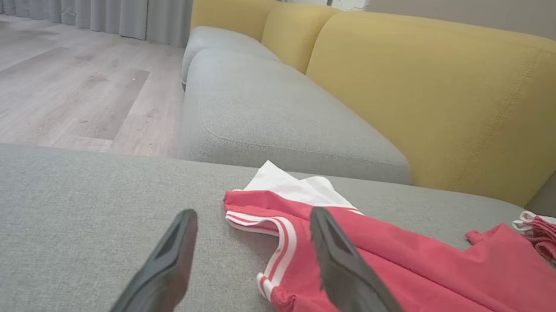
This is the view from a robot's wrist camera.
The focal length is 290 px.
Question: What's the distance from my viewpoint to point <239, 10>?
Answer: Around 2.65 meters.

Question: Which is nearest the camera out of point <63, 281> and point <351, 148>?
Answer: Point <63, 281> is closest.

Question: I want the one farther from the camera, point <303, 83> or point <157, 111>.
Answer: Point <157, 111> lies farther out.

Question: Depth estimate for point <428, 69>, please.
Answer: Roughly 0.86 meters from the viewpoint.

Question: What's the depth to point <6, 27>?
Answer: Roughly 2.37 meters.

